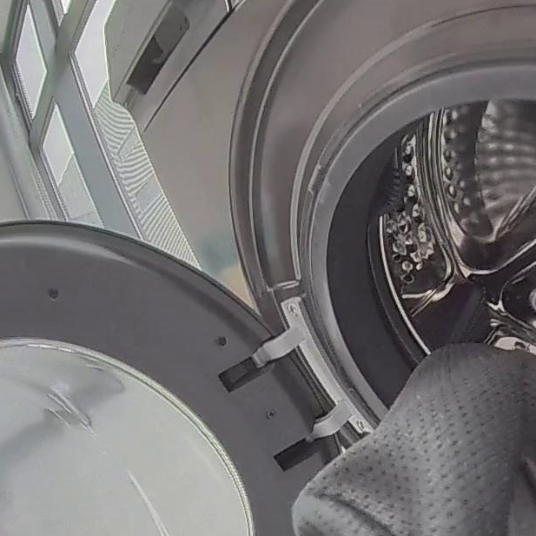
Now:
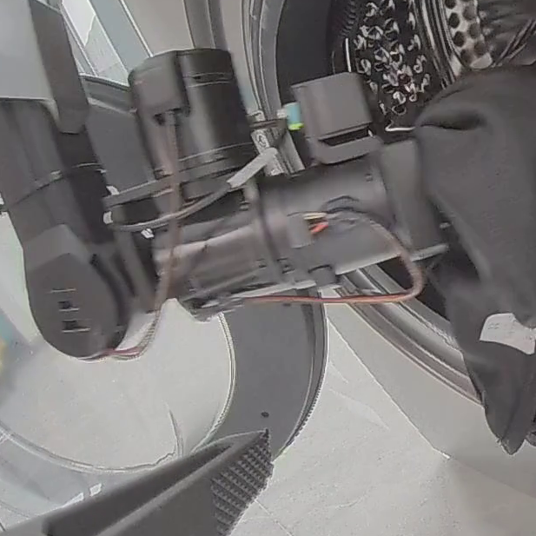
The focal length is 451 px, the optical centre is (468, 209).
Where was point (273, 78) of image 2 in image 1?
[323, 253]
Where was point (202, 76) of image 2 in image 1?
moved
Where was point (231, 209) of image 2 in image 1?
moved
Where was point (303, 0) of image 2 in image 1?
[362, 180]
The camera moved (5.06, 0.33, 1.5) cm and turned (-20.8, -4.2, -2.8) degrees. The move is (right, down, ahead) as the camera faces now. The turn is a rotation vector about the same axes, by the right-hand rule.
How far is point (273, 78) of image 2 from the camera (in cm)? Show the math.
In image 1: (323, 253)
Lens distortion: too large to triangulate
Depth by eye ≈ 26.0 cm
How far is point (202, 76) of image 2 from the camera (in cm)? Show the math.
In image 1: it moved, so can't triangulate
Depth by eye ≈ 16.3 cm
